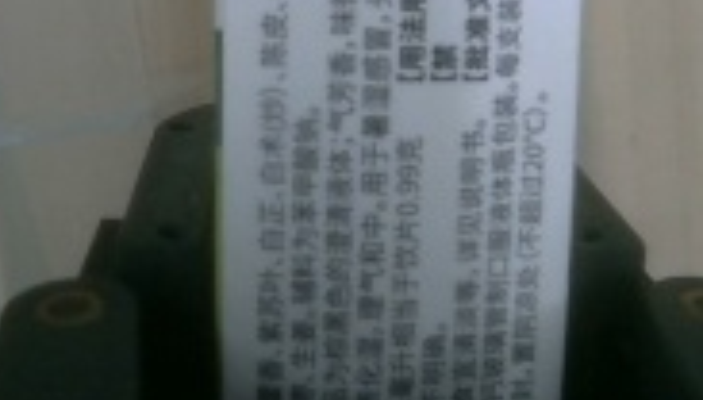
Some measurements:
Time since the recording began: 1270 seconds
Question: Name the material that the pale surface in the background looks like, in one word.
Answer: Wood

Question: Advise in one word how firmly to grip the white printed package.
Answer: Gently

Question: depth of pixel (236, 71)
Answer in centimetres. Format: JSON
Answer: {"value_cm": 6.8}

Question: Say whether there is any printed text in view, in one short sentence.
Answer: Yes, there is printed text in view.

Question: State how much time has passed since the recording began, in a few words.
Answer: 1270 seconds

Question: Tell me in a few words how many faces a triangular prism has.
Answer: Five faces

